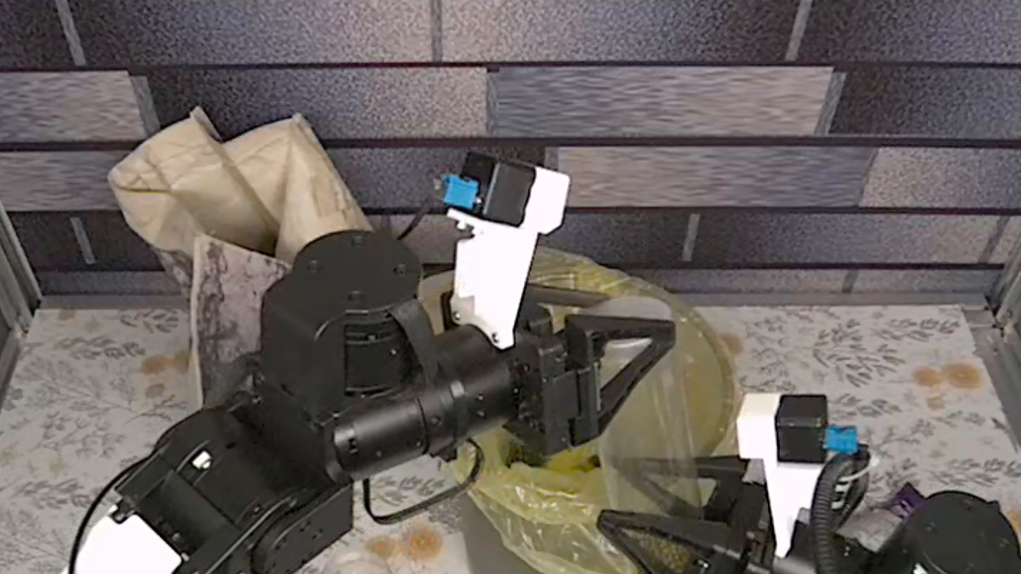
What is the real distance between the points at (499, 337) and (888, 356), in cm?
80.7
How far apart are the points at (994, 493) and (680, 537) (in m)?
0.62
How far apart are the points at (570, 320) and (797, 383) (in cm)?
71.8
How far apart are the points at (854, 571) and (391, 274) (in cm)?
34.1
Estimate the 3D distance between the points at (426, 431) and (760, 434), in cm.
18.8
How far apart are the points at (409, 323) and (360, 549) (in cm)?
61.0
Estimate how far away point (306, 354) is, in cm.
43.4
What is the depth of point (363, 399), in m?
0.47
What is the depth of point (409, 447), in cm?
51.2
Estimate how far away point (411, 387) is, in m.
0.51
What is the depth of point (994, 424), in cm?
112.0
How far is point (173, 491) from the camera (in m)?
0.46
